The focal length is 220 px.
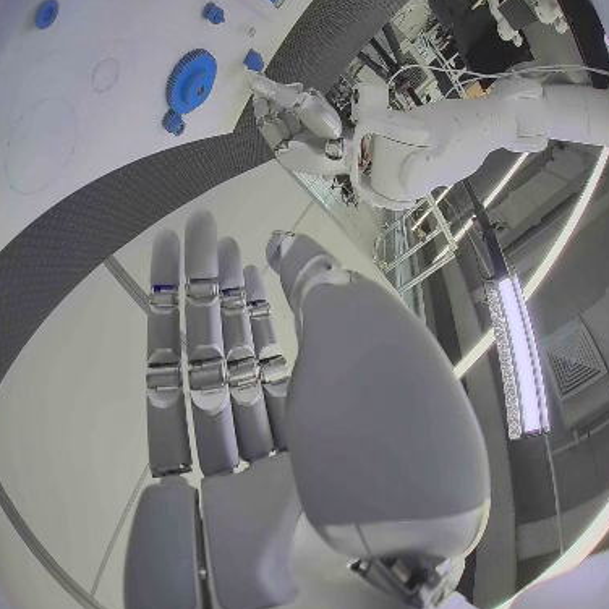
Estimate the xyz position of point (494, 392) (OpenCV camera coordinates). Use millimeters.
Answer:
(1840, 660, 1557)

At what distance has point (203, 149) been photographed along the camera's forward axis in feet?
0.98

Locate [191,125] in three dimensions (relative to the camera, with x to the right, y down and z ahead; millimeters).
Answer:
(-145, -186, 228)

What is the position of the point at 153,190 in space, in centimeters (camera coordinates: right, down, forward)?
(-21.5, -13.2, 25.5)

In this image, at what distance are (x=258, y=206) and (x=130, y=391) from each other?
1056 millimetres

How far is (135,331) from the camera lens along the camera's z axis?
0.91 meters

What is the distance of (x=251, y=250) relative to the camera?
47.45 inches

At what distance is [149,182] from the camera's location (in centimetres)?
23.7

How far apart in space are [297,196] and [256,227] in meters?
0.32

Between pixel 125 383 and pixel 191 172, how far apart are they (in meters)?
0.95

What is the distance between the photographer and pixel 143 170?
0.693 ft

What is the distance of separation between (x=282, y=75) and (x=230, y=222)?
95.9 centimetres

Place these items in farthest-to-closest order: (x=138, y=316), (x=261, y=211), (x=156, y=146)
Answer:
(x=261, y=211) → (x=138, y=316) → (x=156, y=146)

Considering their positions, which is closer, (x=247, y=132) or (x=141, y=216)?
(x=141, y=216)

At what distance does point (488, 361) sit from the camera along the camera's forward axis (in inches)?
68.38

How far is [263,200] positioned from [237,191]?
0.16 meters

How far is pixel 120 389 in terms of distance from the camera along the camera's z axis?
31.05 inches

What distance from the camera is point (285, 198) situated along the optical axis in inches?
51.83

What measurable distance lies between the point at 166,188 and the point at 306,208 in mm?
1128

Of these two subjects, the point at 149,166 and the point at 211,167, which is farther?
the point at 211,167

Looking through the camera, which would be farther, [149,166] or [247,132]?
[247,132]

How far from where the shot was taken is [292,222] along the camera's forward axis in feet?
4.27

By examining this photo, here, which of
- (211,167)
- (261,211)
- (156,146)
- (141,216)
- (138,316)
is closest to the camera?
(156,146)
